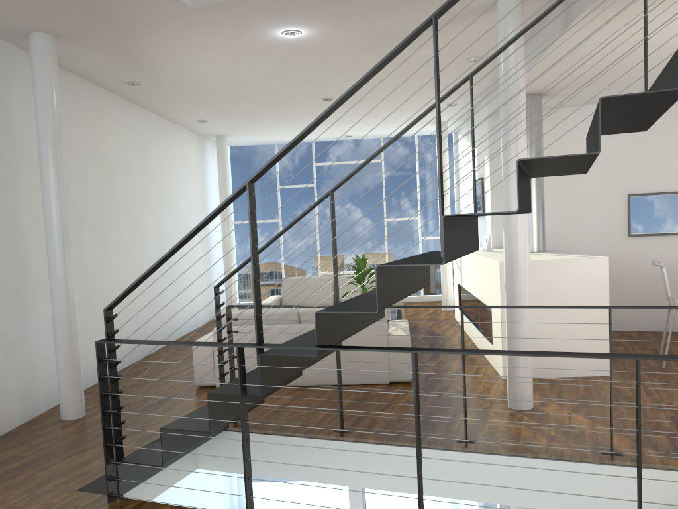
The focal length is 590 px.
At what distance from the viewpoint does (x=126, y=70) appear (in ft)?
14.6

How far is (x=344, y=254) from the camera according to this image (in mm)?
8685

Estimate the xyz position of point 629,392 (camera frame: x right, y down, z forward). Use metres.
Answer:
(1.86, 0.78, 3.76)

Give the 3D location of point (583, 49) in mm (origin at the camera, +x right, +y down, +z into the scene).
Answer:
(1568, -1411, 3761)

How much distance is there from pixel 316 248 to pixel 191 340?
290 cm

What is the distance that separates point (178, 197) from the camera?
6.67m

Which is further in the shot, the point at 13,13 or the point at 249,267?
the point at 249,267

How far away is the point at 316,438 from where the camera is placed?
3.27 meters

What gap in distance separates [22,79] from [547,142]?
4.59 m

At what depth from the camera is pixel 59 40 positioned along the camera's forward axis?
373 cm

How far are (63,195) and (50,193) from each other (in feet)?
0.23

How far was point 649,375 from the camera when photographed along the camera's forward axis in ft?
13.5

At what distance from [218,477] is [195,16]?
5.85 m

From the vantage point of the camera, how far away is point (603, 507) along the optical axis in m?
2.76

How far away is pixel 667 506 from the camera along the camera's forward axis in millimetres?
2660

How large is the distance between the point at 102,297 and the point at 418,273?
10.2 ft

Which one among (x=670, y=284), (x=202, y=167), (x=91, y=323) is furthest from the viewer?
(x=202, y=167)

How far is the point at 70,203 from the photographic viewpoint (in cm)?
437

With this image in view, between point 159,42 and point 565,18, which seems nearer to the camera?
point 565,18

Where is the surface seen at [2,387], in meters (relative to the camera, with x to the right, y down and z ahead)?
(-2.02, 0.70, 3.52)

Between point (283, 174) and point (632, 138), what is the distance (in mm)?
4754

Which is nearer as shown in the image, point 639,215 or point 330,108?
point 330,108

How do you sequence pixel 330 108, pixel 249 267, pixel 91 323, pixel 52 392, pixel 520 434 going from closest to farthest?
pixel 330 108 < pixel 520 434 < pixel 52 392 < pixel 91 323 < pixel 249 267
